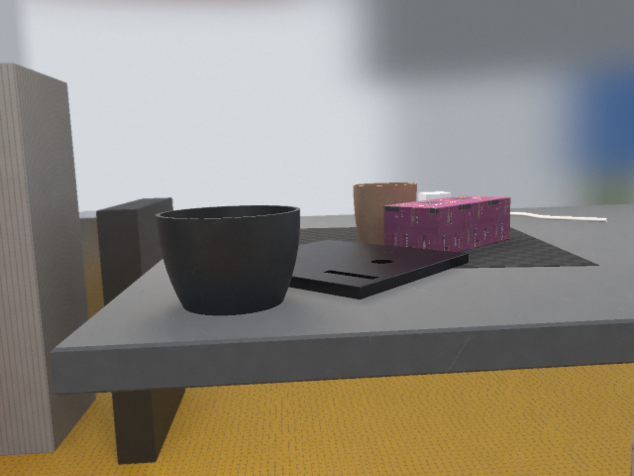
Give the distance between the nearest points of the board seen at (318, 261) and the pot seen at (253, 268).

~0.015 m

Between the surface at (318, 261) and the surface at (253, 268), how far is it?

~0.155 m

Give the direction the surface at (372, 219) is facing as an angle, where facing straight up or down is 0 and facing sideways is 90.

~85 deg

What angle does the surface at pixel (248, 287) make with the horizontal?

~73 deg

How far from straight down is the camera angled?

~82 deg

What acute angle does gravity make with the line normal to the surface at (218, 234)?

~87 deg

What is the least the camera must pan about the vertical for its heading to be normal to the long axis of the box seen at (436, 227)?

~45 deg

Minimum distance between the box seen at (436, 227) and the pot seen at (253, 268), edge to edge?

~0.188 m

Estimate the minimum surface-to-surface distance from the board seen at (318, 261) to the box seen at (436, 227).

~0.006 m

